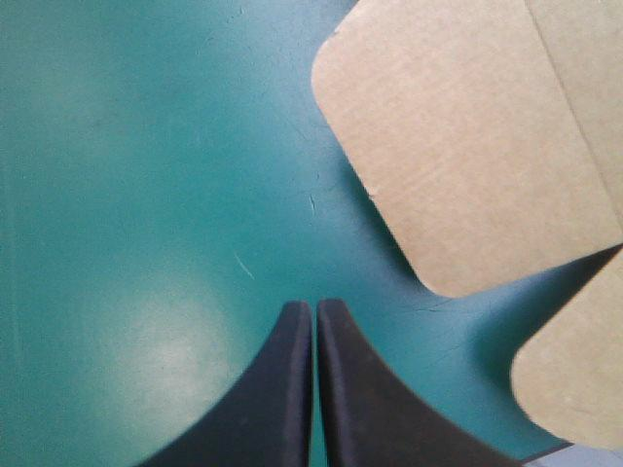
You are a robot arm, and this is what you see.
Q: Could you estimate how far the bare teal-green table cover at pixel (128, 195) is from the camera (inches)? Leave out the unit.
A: 11.4
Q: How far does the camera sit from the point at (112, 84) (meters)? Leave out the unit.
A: 0.296
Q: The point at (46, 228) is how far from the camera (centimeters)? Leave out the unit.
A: 29.4
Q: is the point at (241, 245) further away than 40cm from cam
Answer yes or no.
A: No.
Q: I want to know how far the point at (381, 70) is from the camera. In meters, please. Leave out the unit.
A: 0.204
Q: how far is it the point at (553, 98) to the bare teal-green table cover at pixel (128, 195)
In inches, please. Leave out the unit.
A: 9.1
